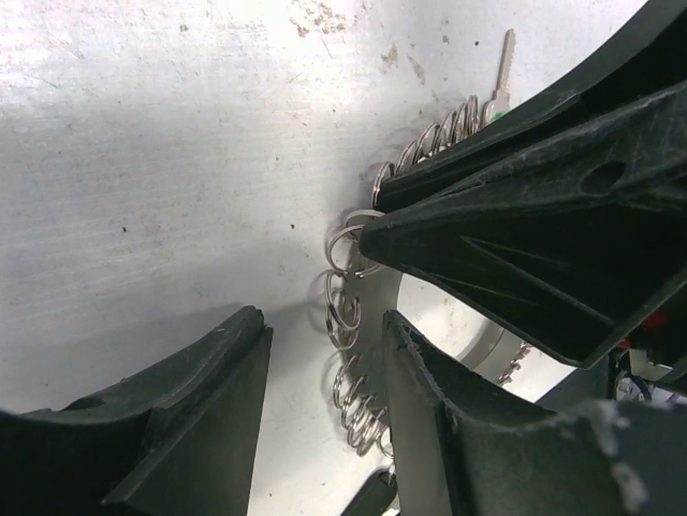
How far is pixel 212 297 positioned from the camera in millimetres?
143

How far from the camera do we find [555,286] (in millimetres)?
128

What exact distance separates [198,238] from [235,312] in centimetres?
2.4

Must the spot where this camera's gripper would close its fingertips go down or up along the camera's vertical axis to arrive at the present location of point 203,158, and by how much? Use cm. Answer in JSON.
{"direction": "up", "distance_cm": 4.7}

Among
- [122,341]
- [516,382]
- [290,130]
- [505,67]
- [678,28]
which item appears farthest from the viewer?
[516,382]

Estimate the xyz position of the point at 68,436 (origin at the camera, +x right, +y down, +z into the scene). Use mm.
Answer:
(-27, 17, 44)

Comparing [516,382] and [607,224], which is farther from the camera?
[516,382]

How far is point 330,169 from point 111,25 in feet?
0.254

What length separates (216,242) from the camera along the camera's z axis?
14.0 cm

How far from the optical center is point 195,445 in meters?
0.078

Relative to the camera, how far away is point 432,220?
0.134m

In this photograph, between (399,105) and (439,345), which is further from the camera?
(439,345)

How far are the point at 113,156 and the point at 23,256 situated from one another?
0.105 feet

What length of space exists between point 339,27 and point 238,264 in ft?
0.279

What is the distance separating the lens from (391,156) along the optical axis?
18.2 cm

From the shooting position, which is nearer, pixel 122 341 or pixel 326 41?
pixel 122 341

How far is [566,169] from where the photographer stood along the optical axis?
4.26 inches

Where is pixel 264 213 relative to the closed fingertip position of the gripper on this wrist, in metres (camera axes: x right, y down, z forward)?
(-0.018, -0.033, 0.000)

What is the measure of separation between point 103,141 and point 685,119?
0.127 metres

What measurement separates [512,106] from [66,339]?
21.3cm

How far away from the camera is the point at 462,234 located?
0.132m

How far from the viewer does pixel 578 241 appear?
0.379 ft

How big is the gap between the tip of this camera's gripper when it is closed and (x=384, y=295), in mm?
50

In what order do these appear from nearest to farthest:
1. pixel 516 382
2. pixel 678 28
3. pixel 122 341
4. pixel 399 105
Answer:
pixel 678 28
pixel 122 341
pixel 399 105
pixel 516 382

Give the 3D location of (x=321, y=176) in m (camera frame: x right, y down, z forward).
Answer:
(-0.008, -0.028, 0.162)

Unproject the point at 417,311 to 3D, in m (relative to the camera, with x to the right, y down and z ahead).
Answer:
(0.033, 0.024, 0.211)

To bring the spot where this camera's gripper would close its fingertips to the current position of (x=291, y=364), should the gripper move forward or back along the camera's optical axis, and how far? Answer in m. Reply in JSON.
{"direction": "forward", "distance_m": 0.020}
